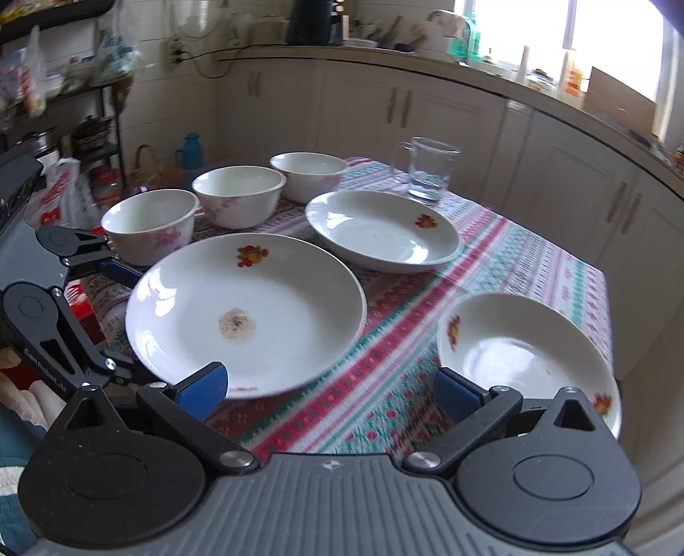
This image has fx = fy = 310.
Guess how far the surface at [287, 233] is from the lens. I need it in centimetres. No need to be exact. Number only.
37
The surface at [372, 445] is how far from the camera (centimetres)? No need to be exact. Number only.
18
Let me know the depth of the surface at [233, 273]. I need it in centimetres. No need to be exact. Number only.
29
Is the surface at [342, 175] at less than 90 centimeters from the camera?
yes
distance camera the surface at [581, 276]
I need it in centimetres. No need to be exact. Number only.
39
Is the surface at [383, 366] nearer the camera than the surface at [283, 417] is?
no
distance from the surface at [372, 445] to the surface at [283, 417] (centimetres)? No need to be exact. Number only.
6
